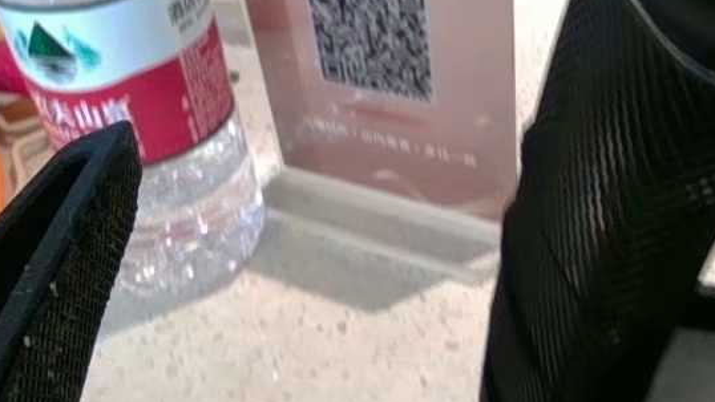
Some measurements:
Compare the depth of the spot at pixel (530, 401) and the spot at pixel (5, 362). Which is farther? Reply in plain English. Between the spot at pixel (530, 401) and the spot at pixel (5, 362), the one lying at greater depth is the spot at pixel (530, 401).
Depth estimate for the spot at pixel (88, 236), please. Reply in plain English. The range from the camera to the spot at pixel (88, 236) is 4.3 inches.
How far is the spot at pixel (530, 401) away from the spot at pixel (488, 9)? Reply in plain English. A straight line from the spot at pixel (530, 401) to the spot at pixel (488, 9) would be 6.4 inches long.
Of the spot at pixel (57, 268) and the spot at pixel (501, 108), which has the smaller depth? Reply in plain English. The spot at pixel (57, 268) and the spot at pixel (501, 108) differ in depth, and the closer of them is the spot at pixel (57, 268).
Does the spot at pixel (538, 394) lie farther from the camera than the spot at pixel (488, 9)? No
